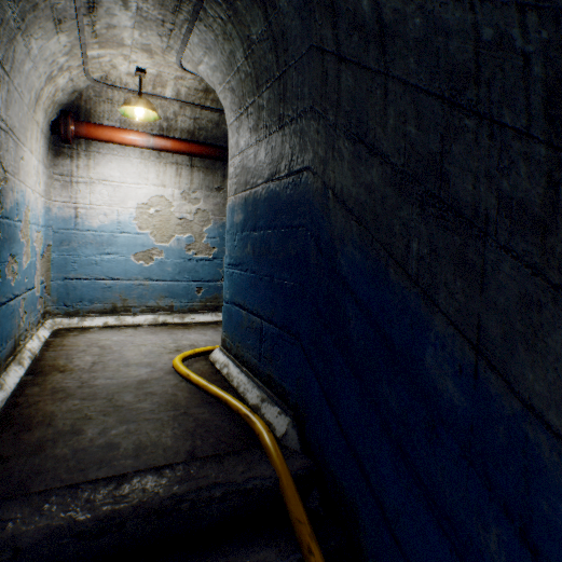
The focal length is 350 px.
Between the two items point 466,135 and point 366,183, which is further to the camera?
point 366,183

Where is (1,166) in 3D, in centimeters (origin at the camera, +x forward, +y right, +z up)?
(230, -195, 80)

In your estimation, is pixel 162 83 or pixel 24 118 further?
pixel 162 83

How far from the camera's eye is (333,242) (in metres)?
1.72

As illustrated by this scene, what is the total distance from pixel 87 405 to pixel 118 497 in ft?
3.48

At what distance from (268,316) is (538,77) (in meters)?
1.86

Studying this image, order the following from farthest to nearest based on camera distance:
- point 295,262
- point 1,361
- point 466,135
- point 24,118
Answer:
point 24,118 > point 1,361 > point 295,262 > point 466,135

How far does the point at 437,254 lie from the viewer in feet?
3.90

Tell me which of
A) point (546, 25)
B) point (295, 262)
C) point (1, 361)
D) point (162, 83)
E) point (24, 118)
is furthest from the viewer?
point (162, 83)

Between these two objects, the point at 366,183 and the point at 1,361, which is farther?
the point at 1,361

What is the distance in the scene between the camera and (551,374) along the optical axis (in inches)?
35.4

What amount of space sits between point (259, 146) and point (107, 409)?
84.5 inches

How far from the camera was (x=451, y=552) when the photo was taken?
115cm

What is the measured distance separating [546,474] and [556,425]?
0.13m

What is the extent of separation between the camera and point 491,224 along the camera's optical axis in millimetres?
1026

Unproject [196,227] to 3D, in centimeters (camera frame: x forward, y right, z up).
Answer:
(499, -124, 80)

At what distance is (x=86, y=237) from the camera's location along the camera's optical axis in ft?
14.3

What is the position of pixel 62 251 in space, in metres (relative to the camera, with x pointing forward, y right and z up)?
(4.24, -2.77, 0.37)

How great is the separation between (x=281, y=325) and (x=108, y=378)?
164cm

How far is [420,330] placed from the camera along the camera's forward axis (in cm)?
126

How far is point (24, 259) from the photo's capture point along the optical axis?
3.02 meters

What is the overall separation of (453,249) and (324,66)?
1.26 m

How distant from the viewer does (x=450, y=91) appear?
1.11 meters
